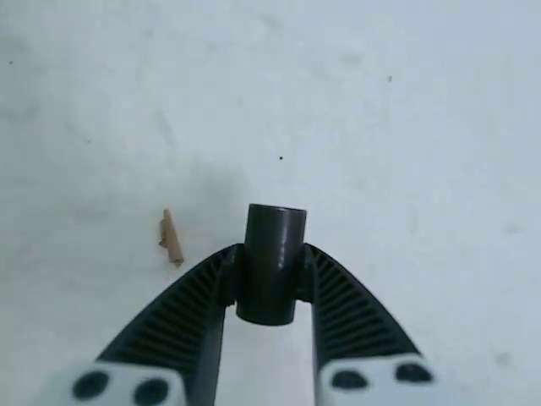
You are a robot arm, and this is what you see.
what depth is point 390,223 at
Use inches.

6 inches.

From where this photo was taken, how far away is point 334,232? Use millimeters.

152 millimeters.

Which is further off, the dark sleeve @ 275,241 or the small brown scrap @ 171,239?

The small brown scrap.

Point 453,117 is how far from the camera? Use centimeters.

15 centimeters.

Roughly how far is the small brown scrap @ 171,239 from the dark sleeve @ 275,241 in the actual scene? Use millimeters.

51 millimeters.

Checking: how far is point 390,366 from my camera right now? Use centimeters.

8 centimeters.

